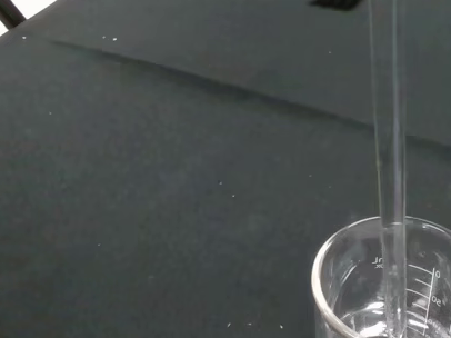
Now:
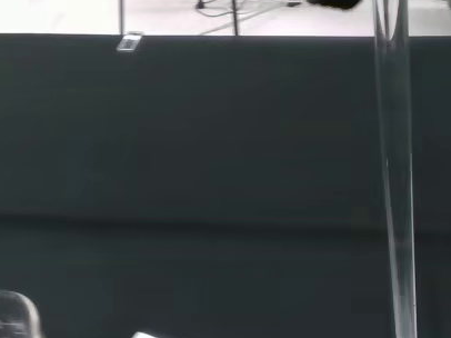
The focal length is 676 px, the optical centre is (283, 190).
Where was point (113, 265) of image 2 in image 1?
out of view
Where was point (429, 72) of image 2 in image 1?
out of view
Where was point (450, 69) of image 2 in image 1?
out of view
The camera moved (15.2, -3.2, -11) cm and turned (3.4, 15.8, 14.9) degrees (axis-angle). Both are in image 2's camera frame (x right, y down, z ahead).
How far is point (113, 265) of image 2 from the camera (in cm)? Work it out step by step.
Match in image 1: out of view, so can't triangulate
Depth ≈ 54.6 cm
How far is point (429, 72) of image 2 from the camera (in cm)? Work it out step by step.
Match in image 1: out of view, so can't triangulate
Depth ≈ 74.8 cm
